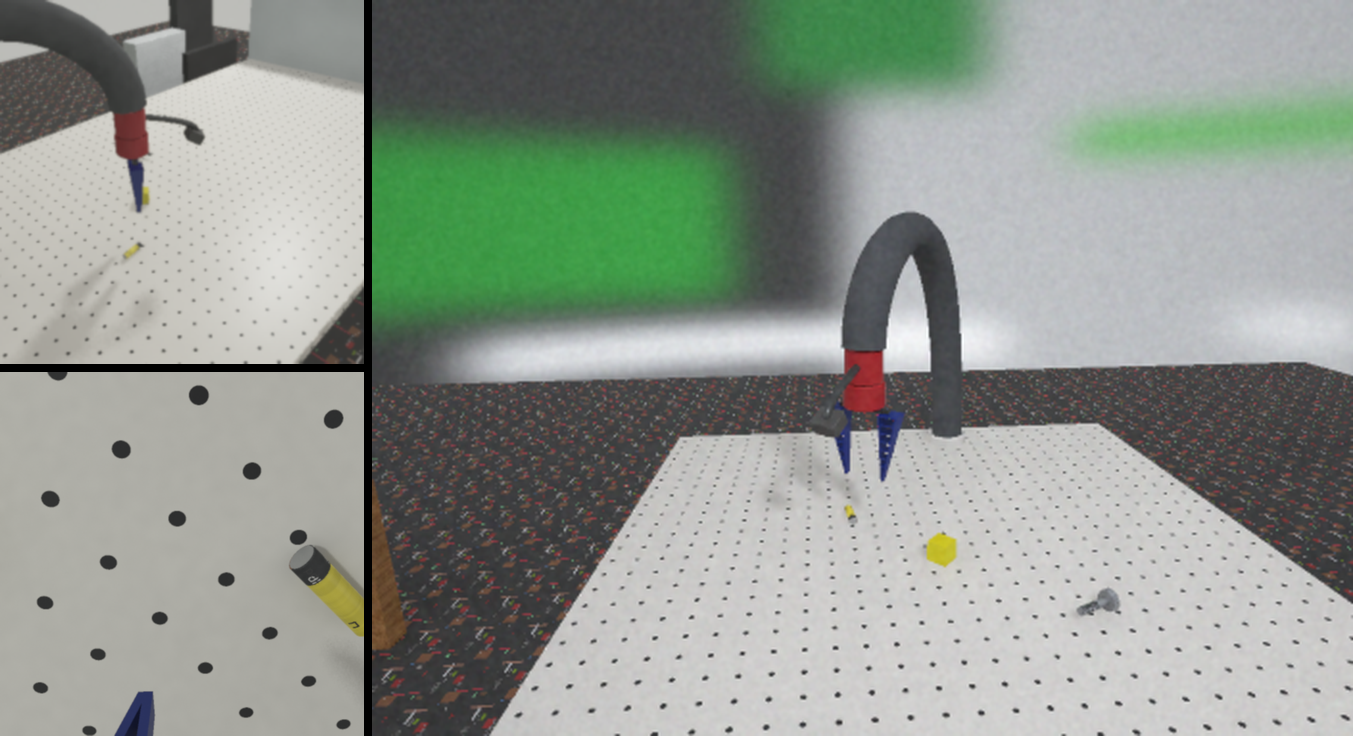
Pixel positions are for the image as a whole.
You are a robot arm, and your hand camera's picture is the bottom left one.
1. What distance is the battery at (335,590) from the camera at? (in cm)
25.1 cm
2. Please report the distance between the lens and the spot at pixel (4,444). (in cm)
23.6 cm
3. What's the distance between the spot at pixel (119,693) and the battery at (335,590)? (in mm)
124 mm
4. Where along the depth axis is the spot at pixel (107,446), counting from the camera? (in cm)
23.5 cm
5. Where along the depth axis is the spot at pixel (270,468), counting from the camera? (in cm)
23.8 cm
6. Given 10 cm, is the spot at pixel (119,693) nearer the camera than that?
no
